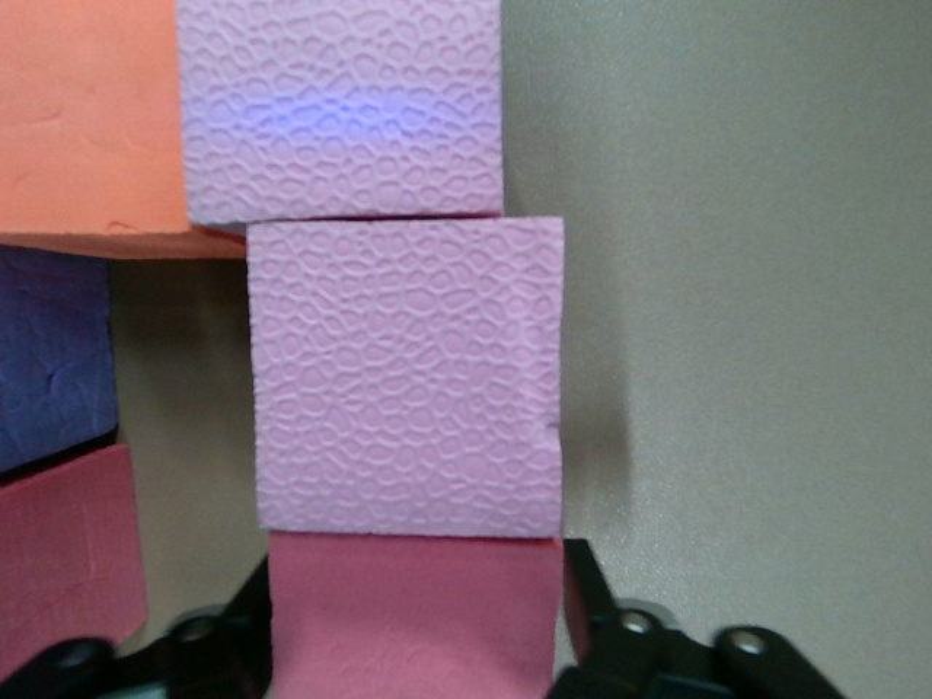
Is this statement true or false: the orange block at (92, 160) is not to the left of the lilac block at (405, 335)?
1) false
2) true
1
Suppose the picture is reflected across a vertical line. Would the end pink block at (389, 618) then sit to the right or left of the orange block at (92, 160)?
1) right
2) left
2
